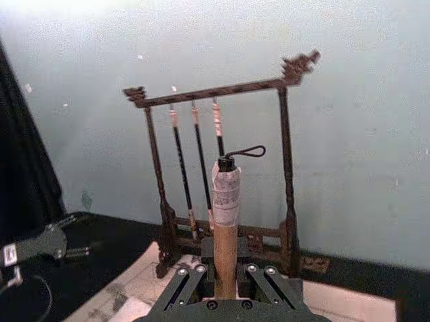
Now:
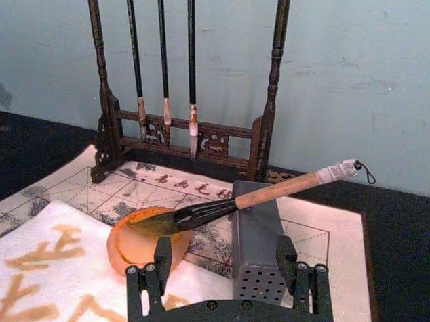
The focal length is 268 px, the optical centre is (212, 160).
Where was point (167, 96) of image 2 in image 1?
[210, 207]
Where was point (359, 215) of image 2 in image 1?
[393, 302]
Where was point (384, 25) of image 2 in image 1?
[375, 136]
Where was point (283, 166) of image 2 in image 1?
[318, 251]
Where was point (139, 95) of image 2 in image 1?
[189, 208]
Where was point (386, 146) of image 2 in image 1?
[409, 230]
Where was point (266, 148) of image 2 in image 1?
[293, 246]
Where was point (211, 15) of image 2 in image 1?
[238, 137]
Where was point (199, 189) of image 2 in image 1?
hidden
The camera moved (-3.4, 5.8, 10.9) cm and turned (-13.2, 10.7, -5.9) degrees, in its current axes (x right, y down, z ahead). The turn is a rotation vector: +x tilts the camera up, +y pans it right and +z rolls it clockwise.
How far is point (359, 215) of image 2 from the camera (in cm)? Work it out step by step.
Match in image 1: (393, 302)
Lens distortion: small
Corrected for the turn = (393, 302) rotated by (13.2, -10.7, 5.9) degrees = (306, 234)
Disparity in x = 306 - 359 = -53 px
Pixels from centre = 306 - 212 = 94 px
Depth = (focal length × move right - pixels from centre × move ahead) / disparity = (268 × (-3.4) - 94 × 10.9) / (-53) = (-911.2 - 1024.6) / (-53) = -1935.8 / (-53) = 36.5 cm
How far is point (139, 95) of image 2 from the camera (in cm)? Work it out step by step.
Match in image 1: (189, 208)
Lens distortion: small
Corrected for the turn = (189, 208) rotated by (13.2, -10.7, 5.9) degrees = (136, 141)
Disparity in y = 141 - 95 = 46 px
Pixels from centre = 141 - 160 = -19 px
Depth = (focal length × move down - pixels from centre × move ahead) / disparity = (268 × 5.8 - (-19) × 10.9) / 46 = (1554.4 - (-207.1)) / 46 = 1761.5 / 46 = 38.3 cm
